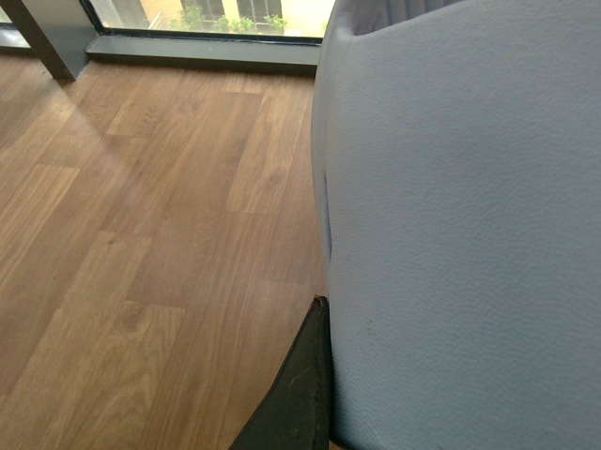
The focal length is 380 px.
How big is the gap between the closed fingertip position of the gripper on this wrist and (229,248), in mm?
581

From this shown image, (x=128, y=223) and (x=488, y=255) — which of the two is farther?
(x=128, y=223)

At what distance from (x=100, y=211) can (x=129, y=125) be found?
24.6 centimetres

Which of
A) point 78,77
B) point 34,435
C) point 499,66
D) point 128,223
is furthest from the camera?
point 78,77

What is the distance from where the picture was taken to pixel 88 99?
3.100 feet

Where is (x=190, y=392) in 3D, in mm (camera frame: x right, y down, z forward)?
(-159, 235, 538)

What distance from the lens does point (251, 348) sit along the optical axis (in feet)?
1.850

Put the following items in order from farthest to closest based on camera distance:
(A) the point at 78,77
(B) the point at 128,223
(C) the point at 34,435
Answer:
(A) the point at 78,77, (B) the point at 128,223, (C) the point at 34,435

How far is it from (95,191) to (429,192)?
2.775 ft

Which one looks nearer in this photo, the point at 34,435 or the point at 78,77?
the point at 34,435

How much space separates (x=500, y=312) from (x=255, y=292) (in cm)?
56.4

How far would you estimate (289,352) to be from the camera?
0.252 ft

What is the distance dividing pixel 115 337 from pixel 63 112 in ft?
2.113

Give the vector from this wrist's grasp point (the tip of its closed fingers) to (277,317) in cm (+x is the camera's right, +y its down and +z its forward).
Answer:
(-4.4, 11.5, 48.6)

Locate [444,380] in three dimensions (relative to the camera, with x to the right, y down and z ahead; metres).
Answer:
(0.026, 0.027, 0.066)

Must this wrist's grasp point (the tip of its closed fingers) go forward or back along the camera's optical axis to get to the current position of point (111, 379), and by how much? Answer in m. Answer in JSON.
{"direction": "forward", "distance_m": 0.461}

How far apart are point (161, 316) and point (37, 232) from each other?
1.162 feet

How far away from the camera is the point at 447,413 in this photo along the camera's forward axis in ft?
0.211

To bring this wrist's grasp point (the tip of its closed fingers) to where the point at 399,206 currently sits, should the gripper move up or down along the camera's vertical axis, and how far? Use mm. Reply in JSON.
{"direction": "up", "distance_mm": 26}

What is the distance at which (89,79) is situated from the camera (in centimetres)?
99.2

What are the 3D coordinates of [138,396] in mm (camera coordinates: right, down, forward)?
(-236, 243, 544)

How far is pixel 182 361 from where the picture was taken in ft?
1.851

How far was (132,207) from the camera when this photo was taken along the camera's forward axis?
29.30 inches

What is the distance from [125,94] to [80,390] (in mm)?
711

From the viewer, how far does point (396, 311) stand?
7.1 cm

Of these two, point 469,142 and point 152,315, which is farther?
point 152,315

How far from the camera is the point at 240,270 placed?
2.100 ft
